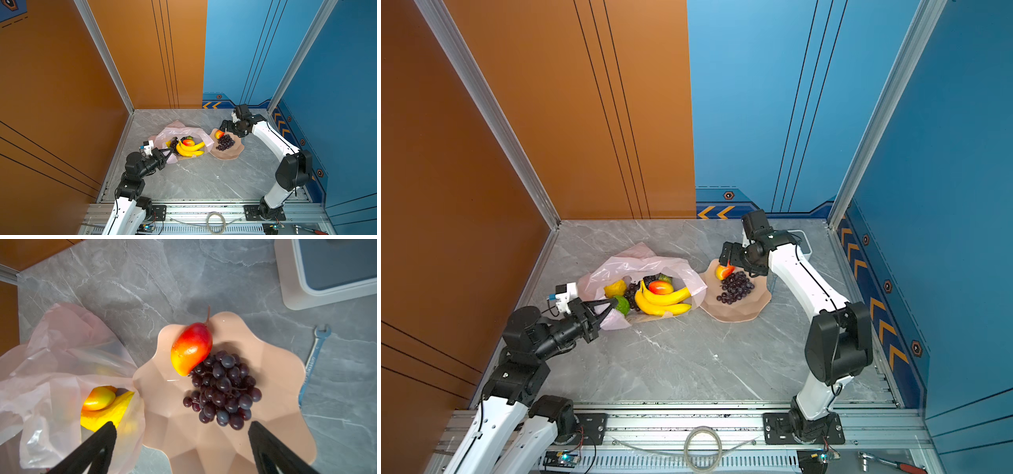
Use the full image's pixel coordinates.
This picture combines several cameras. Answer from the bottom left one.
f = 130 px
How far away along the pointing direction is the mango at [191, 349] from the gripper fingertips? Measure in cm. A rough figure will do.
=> About 10 cm.
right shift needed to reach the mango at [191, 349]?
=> Yep.
